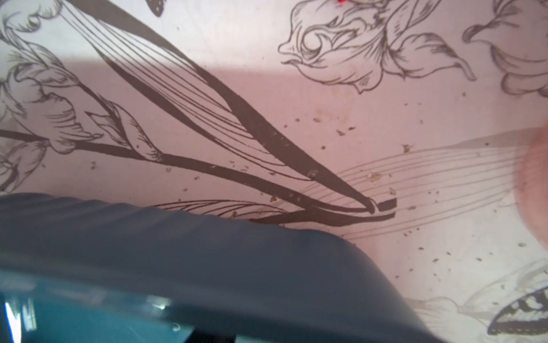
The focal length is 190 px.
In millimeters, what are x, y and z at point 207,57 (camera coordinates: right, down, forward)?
(-30, -49, 93)

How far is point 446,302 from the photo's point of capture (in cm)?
9.9

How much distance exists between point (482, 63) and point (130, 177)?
17.6cm

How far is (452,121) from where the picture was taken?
3.40 inches

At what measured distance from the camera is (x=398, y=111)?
3.46 inches

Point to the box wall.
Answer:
(177,252)

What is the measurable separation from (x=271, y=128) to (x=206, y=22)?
0.180 feet

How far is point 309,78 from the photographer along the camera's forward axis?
90 mm

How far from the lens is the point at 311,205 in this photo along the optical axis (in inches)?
3.87

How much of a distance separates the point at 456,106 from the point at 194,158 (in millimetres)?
125

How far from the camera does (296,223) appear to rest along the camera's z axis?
0.329 feet

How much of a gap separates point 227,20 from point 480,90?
116mm

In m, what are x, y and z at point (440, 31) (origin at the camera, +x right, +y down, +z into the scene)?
(0.073, -0.054, 0.082)

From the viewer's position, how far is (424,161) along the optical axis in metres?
0.090

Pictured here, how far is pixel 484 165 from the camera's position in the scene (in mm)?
88
